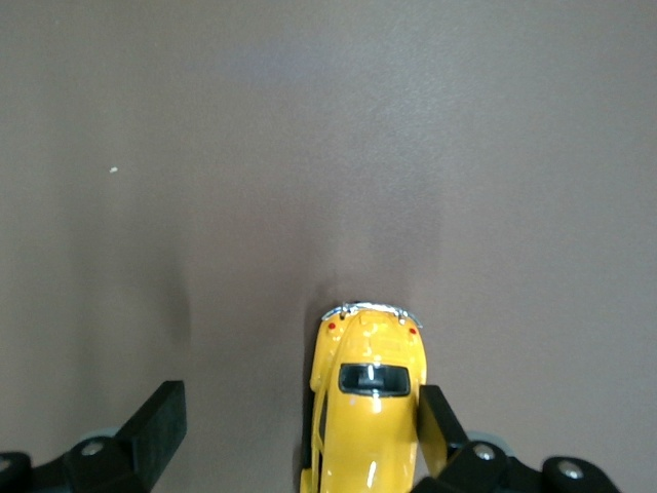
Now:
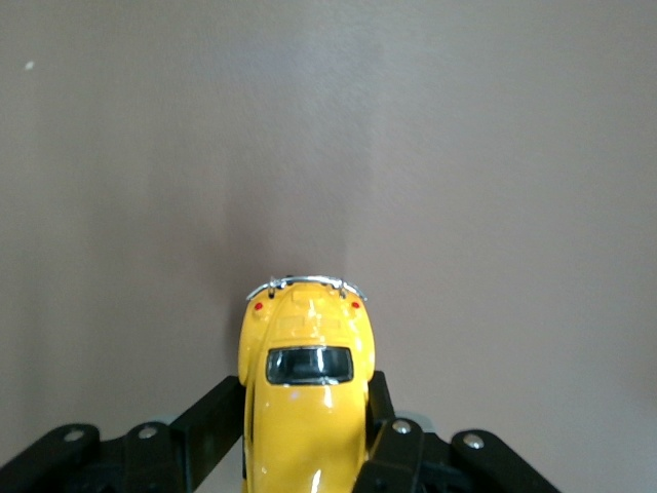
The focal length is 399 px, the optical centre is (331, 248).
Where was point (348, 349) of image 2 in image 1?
moved
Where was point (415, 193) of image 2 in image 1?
[520, 274]
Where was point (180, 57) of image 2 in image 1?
[260, 147]
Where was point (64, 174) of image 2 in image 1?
[147, 277]
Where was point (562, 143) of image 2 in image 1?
out of view
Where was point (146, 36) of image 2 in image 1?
[225, 130]
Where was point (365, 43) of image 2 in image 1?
[459, 114]
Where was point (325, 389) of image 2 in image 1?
moved
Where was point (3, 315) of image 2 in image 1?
[92, 421]
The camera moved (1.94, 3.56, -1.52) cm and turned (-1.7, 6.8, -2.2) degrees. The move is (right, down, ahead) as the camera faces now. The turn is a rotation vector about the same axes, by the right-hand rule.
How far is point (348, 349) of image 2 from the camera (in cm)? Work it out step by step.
Match in image 1: it moved, so can't triangulate
Estimated depth ≈ 12.9 cm
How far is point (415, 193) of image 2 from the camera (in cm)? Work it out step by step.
Match in image 1: (520, 274)
Lens distortion: small
Without the rotation = (520, 274) rotated by (1.7, -6.8, 2.2) degrees = (464, 267)
Parallax in y = 267 − 193 = 74 px
Pixels from centre = 267 − 248 = 19 px
Depth = (focal length × move down − pixels from centre × move ahead) ÷ parallax = (399 × 3.56 − 19 × (-1.52)) ÷ 74 = (1420.44 − (-28.88)) ÷ 74 = 1449.32 ÷ 74 = 19.6 cm
